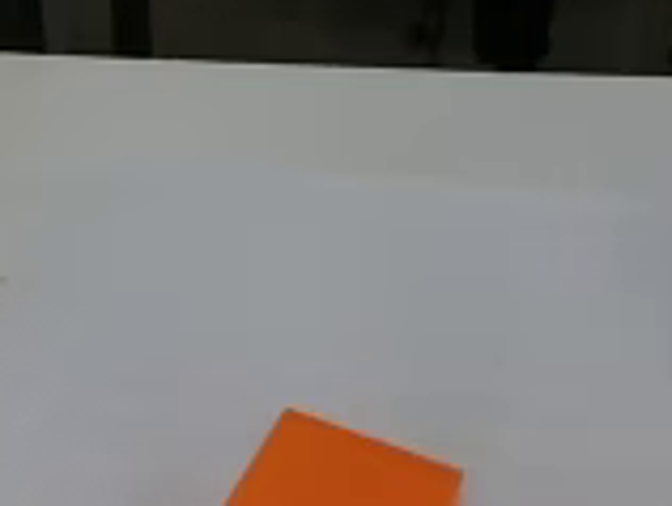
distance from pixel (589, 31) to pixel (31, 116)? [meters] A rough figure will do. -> 1.6 m.
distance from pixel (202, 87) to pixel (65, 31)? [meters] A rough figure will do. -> 1.5 m.
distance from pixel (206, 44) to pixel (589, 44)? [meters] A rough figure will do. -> 0.6 m.
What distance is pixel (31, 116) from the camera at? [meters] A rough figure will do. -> 0.7 m.
